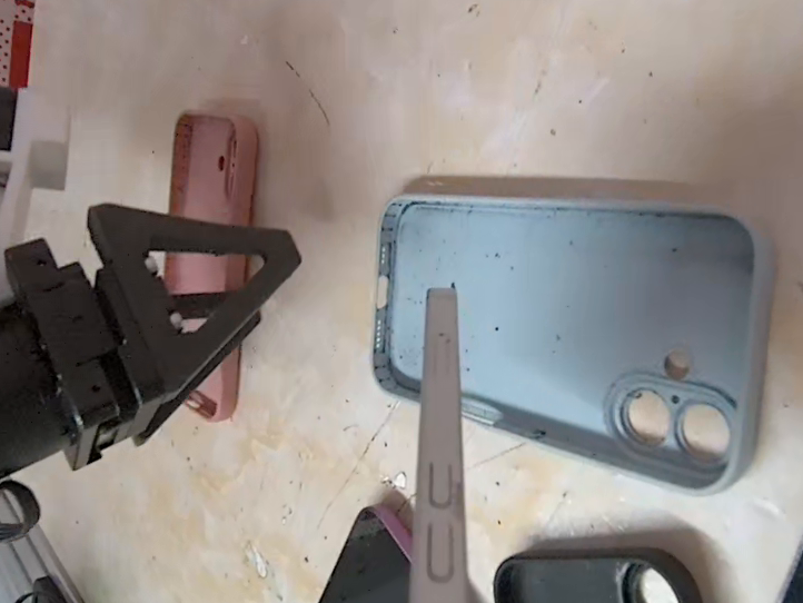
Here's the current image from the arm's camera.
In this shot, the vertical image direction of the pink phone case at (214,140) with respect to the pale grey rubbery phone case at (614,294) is up.
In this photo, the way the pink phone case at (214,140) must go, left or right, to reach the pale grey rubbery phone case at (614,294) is right.
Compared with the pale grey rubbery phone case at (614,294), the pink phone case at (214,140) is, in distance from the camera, farther.
